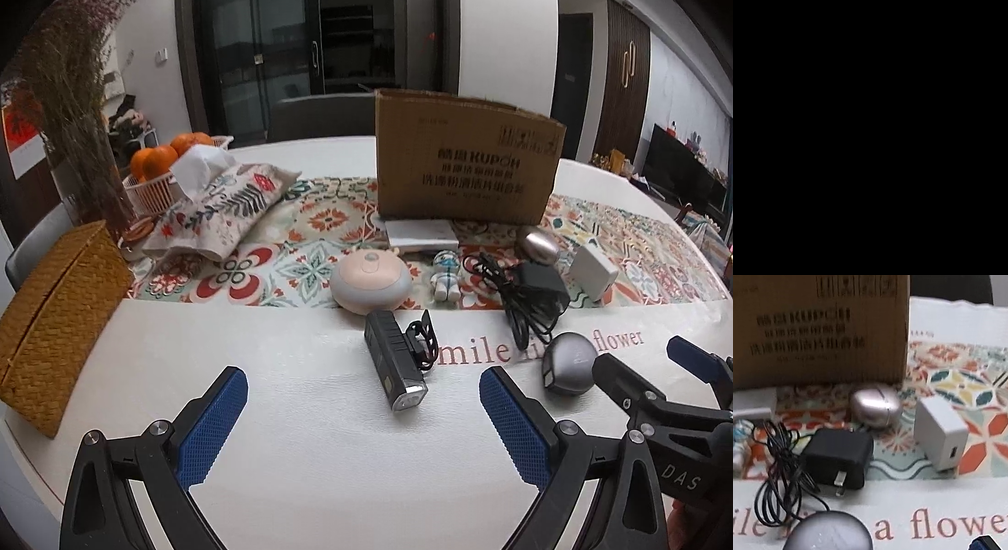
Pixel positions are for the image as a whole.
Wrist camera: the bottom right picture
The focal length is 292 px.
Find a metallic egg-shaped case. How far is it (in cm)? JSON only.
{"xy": [876, 407], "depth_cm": 26.5}
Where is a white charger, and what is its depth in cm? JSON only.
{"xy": [941, 428], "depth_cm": 21.2}
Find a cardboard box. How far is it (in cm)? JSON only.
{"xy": [809, 324], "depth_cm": 28.5}
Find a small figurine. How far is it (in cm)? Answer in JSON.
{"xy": [738, 443], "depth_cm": 25.0}
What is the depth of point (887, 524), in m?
0.20
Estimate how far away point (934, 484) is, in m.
0.23
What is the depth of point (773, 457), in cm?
24.3
